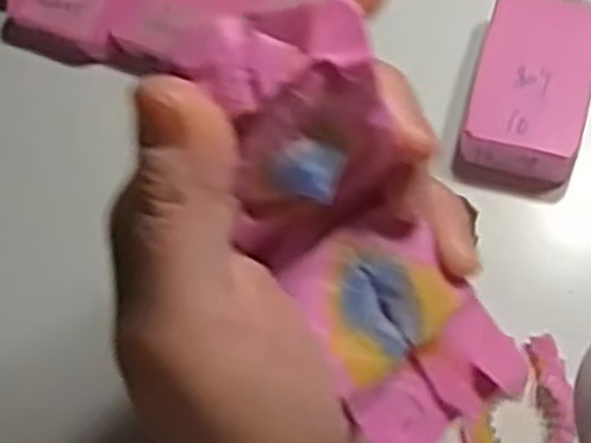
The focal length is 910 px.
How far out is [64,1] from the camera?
39.7 centimetres

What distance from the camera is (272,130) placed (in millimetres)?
220

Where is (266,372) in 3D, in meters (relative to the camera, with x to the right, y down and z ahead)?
(-0.005, 0.034, 0.223)

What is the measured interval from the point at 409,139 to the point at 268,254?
49 mm

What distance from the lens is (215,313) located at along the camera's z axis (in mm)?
214

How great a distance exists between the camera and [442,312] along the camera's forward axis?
25.7 cm

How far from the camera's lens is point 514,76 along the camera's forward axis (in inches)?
13.56

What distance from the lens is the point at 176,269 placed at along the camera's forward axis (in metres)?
0.209

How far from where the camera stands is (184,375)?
0.218m

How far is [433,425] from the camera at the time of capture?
0.862 feet

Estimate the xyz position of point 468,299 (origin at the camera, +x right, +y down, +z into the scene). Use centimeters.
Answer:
(4.9, 2.2, 25.9)

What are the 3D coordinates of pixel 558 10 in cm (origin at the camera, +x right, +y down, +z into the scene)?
(10.6, -8.5, 35.3)

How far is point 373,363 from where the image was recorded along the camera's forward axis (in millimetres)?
253
